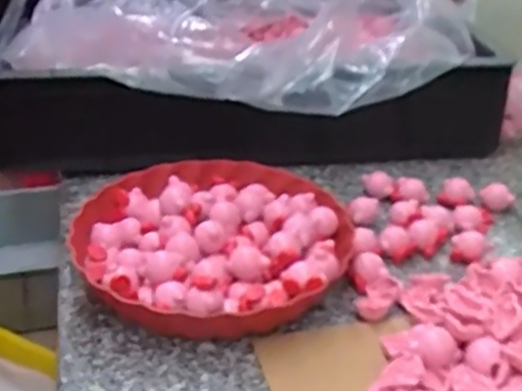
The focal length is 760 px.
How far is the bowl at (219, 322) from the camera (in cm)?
68.7
